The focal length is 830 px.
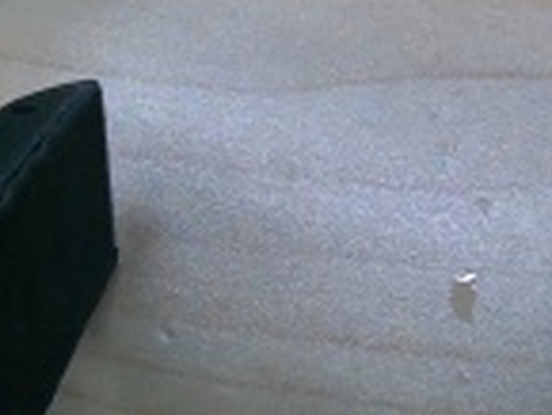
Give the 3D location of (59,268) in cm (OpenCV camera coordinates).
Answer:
(-2.0, 0.5, 7.8)

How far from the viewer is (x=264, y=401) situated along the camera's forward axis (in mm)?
99

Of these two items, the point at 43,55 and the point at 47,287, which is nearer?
the point at 47,287

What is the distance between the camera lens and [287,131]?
0.112 metres

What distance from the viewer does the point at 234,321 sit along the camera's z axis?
0.103 m

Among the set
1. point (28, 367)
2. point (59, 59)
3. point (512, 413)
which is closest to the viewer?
point (28, 367)

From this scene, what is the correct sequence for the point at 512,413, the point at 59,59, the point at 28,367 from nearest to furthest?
the point at 28,367 → the point at 512,413 → the point at 59,59

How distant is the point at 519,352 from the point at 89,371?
0.051m

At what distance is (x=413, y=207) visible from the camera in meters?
0.107

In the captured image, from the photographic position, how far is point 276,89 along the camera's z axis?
0.114 meters

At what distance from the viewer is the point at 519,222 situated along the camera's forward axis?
10.5 cm

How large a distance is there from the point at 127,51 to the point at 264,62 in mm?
20

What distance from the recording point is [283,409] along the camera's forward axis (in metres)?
0.099

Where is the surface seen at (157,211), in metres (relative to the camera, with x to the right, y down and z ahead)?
(-0.015, 0.000, 0.108)

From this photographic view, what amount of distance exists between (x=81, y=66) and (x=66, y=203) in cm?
4.3

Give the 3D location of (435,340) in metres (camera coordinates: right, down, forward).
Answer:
(0.019, 0.016, 0.101)

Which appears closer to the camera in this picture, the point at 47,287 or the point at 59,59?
the point at 47,287

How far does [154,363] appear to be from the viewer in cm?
10.1

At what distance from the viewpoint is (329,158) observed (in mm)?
110

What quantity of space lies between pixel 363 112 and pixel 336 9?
17 mm

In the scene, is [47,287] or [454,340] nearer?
[47,287]
